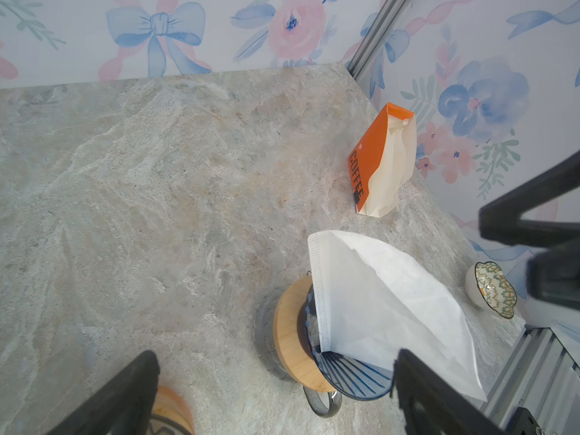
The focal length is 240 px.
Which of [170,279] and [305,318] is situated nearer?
[305,318]

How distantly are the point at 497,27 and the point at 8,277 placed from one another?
0.822 metres

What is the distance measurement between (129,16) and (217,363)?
0.459m

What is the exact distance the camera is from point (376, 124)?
17.29 inches

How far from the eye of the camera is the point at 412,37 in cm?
58.9

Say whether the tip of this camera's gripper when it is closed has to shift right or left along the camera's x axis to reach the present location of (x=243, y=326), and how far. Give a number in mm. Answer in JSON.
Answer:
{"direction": "left", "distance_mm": 56}

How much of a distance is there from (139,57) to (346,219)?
1.419 ft

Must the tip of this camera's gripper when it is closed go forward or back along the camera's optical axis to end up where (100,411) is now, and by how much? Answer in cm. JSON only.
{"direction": "back", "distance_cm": 3.1}

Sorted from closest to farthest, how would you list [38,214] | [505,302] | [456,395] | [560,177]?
[456,395]
[560,177]
[38,214]
[505,302]

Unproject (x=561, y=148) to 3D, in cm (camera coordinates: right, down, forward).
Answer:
(47.9, -11.5, 46.0)

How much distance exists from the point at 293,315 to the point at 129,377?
17.3 centimetres

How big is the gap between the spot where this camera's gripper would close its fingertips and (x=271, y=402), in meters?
0.255

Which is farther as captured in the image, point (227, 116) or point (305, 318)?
point (227, 116)

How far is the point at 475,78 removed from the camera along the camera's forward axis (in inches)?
20.64

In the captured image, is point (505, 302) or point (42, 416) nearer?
point (42, 416)

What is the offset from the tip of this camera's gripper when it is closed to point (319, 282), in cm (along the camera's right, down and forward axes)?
(2.8, -0.5, 9.5)

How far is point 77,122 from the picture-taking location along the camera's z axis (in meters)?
0.337

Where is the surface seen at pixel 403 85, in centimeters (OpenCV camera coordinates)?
(28.3, -31.0, 63.7)

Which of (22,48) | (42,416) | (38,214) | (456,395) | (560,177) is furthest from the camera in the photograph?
(22,48)

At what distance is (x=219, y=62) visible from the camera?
477mm

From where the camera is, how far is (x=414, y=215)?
20.97 inches

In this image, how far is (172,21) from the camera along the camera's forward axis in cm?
37.7

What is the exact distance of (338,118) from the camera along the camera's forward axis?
570 mm

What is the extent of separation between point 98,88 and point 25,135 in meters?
0.120

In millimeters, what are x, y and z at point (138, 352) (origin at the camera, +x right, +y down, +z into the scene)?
(-169, 141, 261)

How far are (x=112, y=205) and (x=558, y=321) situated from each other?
0.853 metres

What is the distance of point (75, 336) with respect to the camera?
246 millimetres
